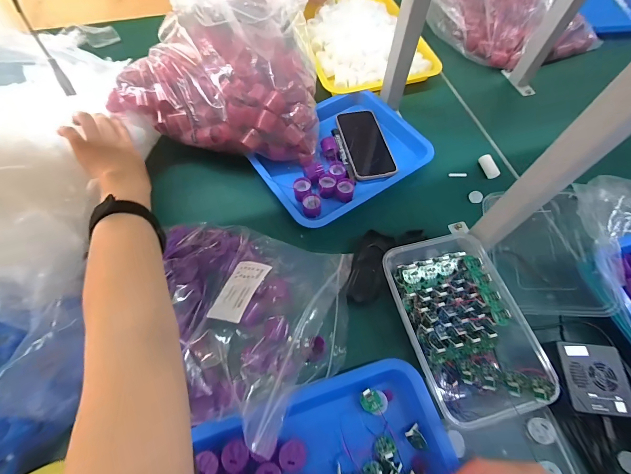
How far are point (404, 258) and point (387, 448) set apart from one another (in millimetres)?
232

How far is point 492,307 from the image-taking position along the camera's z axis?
14.88 inches

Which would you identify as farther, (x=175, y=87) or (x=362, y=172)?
(x=362, y=172)

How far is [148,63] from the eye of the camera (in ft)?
1.536

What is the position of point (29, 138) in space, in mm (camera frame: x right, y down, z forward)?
(-351, -121, 373)

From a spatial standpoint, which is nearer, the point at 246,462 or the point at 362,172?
the point at 246,462

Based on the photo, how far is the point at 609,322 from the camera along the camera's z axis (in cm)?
39.1

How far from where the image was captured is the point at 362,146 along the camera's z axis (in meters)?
0.724

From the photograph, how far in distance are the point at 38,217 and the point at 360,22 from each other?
2.290ft

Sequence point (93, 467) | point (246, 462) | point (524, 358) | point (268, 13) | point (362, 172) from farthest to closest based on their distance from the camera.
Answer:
point (362, 172) → point (268, 13) → point (524, 358) → point (246, 462) → point (93, 467)

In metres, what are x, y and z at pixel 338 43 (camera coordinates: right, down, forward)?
(0.050, -0.428, 0.674)

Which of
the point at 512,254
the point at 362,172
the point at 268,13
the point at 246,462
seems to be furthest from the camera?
the point at 362,172

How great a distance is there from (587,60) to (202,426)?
0.985m

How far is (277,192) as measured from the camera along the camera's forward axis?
493mm

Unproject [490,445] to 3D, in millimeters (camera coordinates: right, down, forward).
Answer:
(205, 245, 358)

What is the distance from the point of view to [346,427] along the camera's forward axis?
1.162ft

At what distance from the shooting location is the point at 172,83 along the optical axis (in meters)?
0.474

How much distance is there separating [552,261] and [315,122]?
426mm

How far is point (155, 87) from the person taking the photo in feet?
1.545

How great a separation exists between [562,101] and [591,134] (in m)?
0.440

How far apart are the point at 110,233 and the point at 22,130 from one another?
0.243m

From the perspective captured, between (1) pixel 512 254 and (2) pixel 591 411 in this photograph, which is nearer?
(2) pixel 591 411

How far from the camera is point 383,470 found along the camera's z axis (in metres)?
0.336
